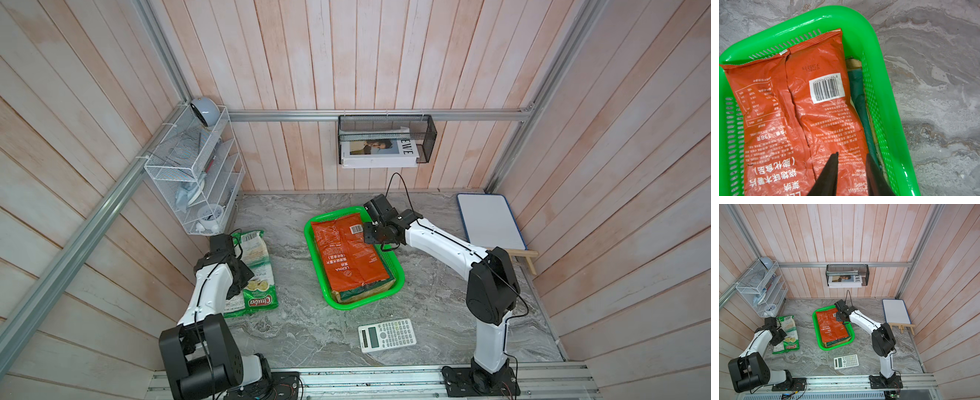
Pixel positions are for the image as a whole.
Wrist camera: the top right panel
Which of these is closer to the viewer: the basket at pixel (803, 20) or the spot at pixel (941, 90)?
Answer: the basket at pixel (803, 20)
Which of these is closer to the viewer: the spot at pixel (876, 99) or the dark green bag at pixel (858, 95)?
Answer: the spot at pixel (876, 99)
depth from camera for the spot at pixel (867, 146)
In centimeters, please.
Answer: 16.3 centimeters
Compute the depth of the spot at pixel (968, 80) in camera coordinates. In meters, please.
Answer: 0.183 meters
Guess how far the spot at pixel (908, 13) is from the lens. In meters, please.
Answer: 0.211 meters
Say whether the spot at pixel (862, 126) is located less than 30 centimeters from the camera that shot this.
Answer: yes
